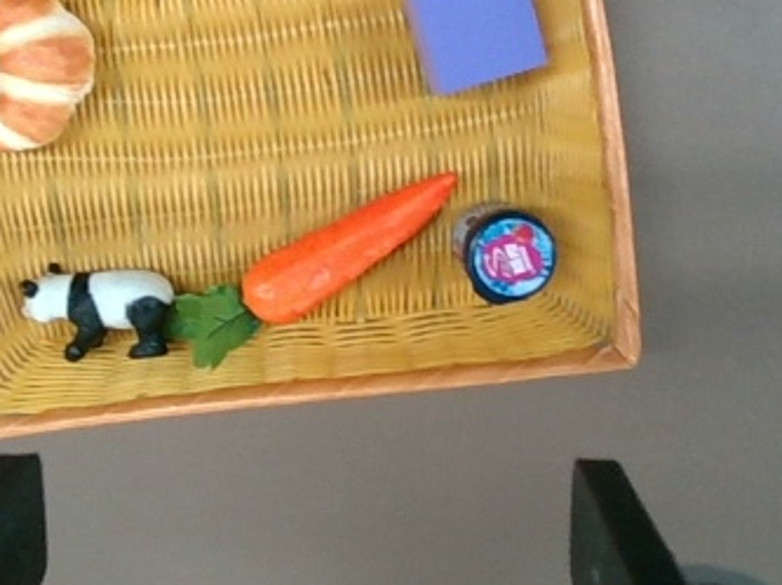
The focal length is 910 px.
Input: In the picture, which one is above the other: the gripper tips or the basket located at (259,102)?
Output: The basket located at (259,102) appears above the gripper tips in the picture.
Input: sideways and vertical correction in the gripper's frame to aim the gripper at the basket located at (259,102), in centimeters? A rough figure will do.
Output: Move 5 centimeters to the left and 7 centimeters up.
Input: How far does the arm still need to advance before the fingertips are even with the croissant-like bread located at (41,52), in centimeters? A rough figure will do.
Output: That'd be 35 centimeters.
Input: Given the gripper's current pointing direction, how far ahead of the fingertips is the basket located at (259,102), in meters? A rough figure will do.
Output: 0.40 meters ahead.
